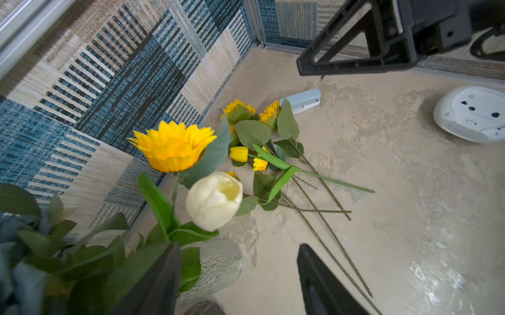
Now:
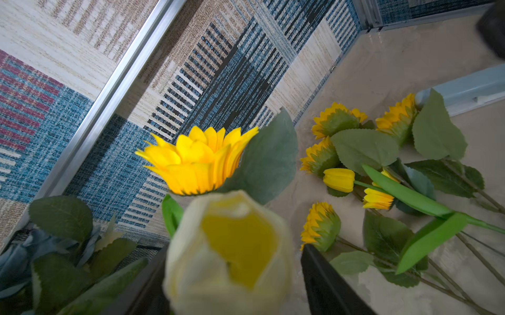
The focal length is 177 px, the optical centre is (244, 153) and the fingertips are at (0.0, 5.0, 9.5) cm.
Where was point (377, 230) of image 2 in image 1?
[260, 183]
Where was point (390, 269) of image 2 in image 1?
[265, 203]
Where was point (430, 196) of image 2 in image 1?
[283, 159]
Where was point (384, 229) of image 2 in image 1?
[263, 181]
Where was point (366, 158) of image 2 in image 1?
[254, 139]
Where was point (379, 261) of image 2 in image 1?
[260, 200]
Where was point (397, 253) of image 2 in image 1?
[268, 193]
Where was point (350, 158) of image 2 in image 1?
[245, 139]
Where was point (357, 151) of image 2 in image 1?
[249, 134]
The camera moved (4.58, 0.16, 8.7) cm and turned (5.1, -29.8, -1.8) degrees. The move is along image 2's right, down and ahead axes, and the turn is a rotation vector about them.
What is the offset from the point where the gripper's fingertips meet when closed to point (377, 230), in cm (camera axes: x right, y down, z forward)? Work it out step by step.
In image 1: (260, 183)
Lens distortion: small
Corrected for the turn = (260, 183) rotated by (-5.1, 29.8, 1.8) degrees = (368, 211)
Parallax in y = 211 - 230 = -19 px
Pixels from centre = 211 - 153 = 58 px
Depth = (focal length * move down - pixels from centre * move ahead) / parallax = (177 * 0.16 - 58 * 8.7) / (-19) = (28.32 - 504.6) / (-19) = -476.28 / (-19) = 25.1 cm
Right of the camera ≈ 19.0 cm
Down from the camera ≈ 10.3 cm
From the fingertips = (right, down, depth) - fingertips = (19.0, 10.3, 25.1) - (0.0, 5.0, 9.5) = (19.0, 5.3, 15.6) cm
Between the fingers? no
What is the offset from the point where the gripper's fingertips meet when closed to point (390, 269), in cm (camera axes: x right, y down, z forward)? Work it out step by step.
In image 1: (265, 203)
Lens distortion: small
Corrected for the turn = (265, 203) rotated by (-5.1, 29.8, 1.8) degrees = (376, 238)
Parallax in y = 238 - 269 = -31 px
Pixels from centre = 238 - 153 = 85 px
Depth = (focal length * move down - pixels from centre * move ahead) / parallax = (177 * 0.16 - 85 * 8.7) / (-31) = (28.32 - 739.5) / (-31) = -711.18 / (-31) = 22.9 cm
Right of the camera ≈ 19.1 cm
Down from the camera ≈ 14.3 cm
From the fingertips = (right, down, depth) - fingertips = (19.1, 14.3, 22.9) - (0.0, 5.0, 9.5) = (19.1, 9.3, 13.4) cm
Between the fingers? no
